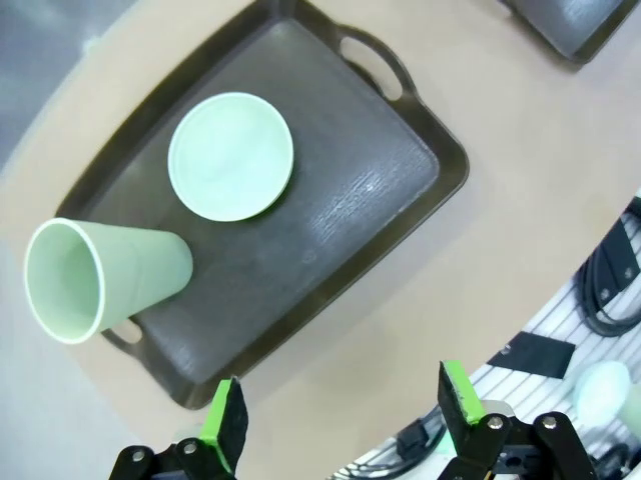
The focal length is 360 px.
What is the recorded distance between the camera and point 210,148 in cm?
30.4

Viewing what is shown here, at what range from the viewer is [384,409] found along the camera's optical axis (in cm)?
35.5

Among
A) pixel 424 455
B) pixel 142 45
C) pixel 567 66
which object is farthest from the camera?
pixel 424 455

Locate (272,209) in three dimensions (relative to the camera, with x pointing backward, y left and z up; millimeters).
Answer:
(-351, 46, 35)

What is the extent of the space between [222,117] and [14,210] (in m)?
0.377

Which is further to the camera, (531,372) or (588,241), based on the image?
(531,372)

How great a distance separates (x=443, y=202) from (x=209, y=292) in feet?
0.806

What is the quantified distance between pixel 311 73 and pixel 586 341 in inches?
22.11

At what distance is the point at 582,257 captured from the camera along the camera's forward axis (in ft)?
1.071

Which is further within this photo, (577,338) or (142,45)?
(577,338)

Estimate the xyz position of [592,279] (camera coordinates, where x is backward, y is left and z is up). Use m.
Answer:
(-0.442, -0.413, -0.051)

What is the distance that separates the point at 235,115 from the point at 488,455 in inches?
11.98

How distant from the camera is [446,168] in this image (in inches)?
12.94

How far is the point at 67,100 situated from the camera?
1.237 ft

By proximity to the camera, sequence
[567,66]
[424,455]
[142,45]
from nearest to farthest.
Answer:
[567,66]
[142,45]
[424,455]

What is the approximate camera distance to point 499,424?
0.085m

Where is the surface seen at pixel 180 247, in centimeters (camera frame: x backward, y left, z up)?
(-34.1, 13.7, -0.2)

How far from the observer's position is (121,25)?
36.5cm

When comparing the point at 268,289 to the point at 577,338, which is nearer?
the point at 268,289

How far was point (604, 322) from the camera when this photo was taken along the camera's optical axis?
450 mm

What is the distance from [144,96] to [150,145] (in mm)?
65

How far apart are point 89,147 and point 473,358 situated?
0.505 m

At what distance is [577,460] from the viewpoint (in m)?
0.064
